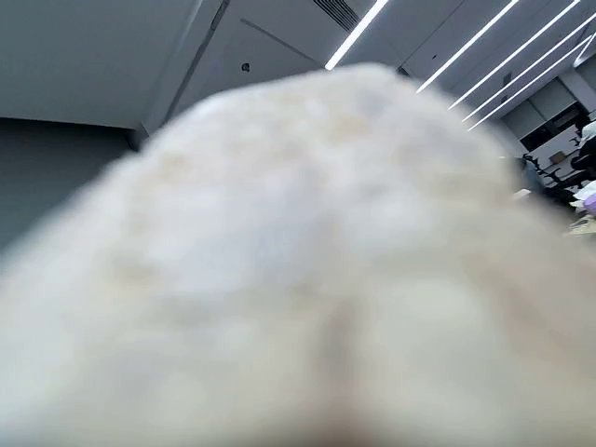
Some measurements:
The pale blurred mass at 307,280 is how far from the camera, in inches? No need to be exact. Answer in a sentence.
In camera coordinates, the pale blurred mass at 307,280 has a depth of 2 inches.
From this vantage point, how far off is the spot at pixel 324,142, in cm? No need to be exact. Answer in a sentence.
The estimated depth of the spot at pixel 324,142 from the camera is 7 centimetres.
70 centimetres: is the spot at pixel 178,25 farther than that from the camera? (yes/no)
Yes.
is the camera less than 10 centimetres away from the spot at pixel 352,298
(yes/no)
Yes.
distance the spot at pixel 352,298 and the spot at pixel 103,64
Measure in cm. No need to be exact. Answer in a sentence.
The distance from the spot at pixel 352,298 to the spot at pixel 103,64 is 200 centimetres.
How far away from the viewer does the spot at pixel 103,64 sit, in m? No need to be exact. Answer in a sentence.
Seen from the camera, the spot at pixel 103,64 lies at a depth of 1.48 metres.
